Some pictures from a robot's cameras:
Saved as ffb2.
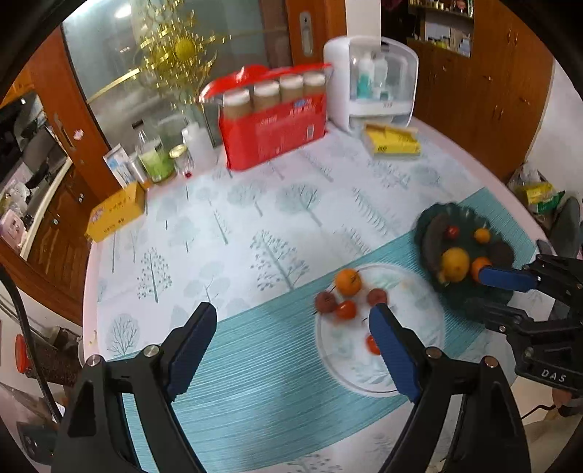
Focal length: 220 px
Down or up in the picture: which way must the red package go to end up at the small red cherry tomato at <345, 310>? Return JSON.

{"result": "down"}

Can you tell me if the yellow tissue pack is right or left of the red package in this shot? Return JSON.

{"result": "right"}

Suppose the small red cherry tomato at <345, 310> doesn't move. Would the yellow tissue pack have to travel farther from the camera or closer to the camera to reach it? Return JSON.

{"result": "closer"}

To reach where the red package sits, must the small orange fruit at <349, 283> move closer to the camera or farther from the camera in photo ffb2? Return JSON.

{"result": "farther"}

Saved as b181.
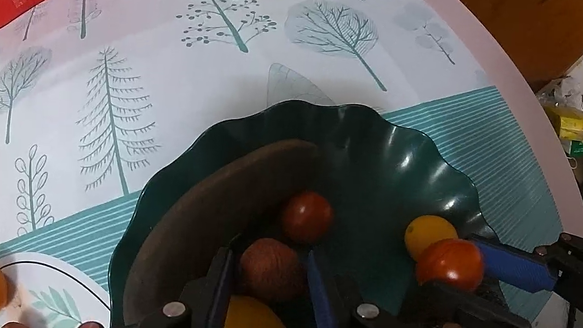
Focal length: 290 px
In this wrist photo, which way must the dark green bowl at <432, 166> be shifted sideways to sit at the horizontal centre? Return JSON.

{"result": "left"}

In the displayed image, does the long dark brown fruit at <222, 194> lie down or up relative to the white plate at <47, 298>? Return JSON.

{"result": "up"}

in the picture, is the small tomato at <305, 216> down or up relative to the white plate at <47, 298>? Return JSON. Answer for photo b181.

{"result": "up"}

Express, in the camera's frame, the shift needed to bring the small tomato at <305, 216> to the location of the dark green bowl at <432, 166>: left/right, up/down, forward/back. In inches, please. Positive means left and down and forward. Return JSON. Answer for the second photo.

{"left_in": -3.5, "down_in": -1.1, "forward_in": 0.9}

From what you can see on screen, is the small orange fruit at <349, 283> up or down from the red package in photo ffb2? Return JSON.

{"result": "down"}

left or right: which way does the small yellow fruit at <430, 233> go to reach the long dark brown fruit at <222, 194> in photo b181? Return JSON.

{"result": "left"}

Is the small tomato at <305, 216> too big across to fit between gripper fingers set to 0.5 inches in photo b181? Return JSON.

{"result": true}

